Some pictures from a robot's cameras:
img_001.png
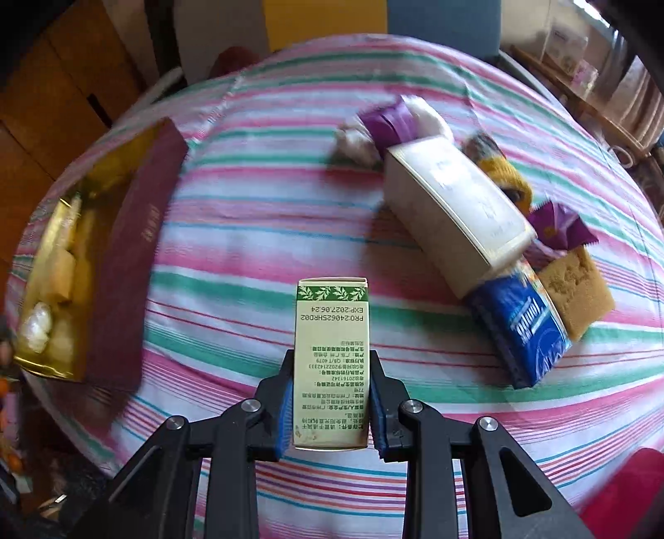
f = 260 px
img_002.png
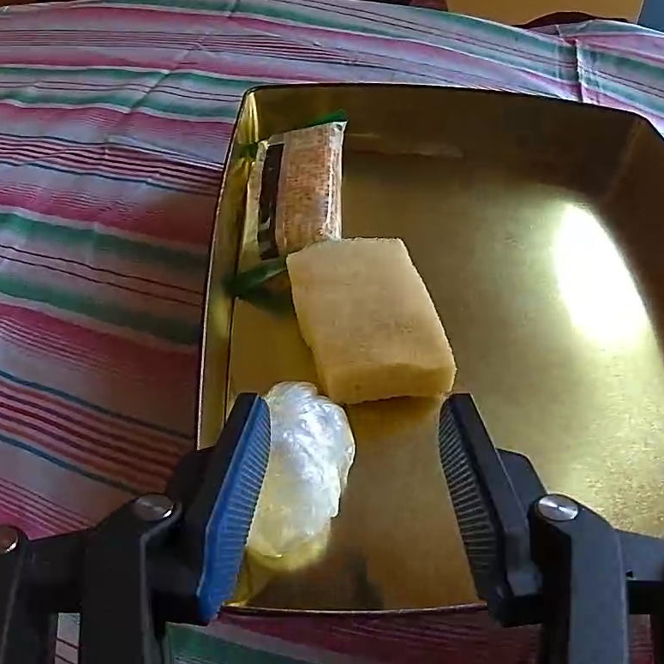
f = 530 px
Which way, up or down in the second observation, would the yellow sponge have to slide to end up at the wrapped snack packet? up
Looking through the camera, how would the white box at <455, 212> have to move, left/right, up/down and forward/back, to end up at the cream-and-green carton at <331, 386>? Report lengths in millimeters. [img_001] 76 left, 86 down, 41 back
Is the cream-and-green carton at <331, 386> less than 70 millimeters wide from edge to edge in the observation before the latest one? yes
